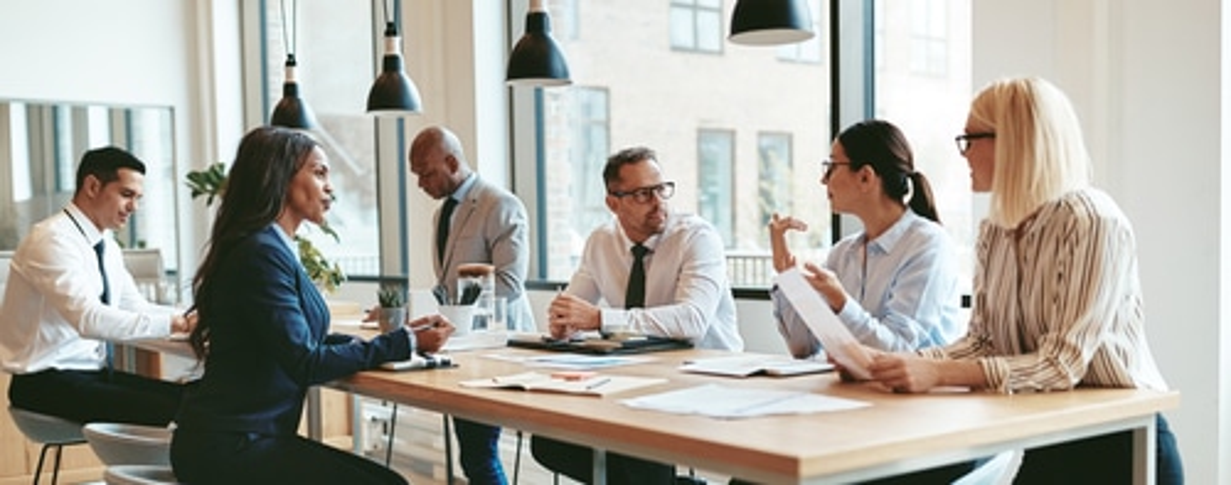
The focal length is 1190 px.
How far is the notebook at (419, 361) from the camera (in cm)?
260.4
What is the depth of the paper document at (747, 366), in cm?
245.5
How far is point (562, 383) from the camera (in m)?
2.260
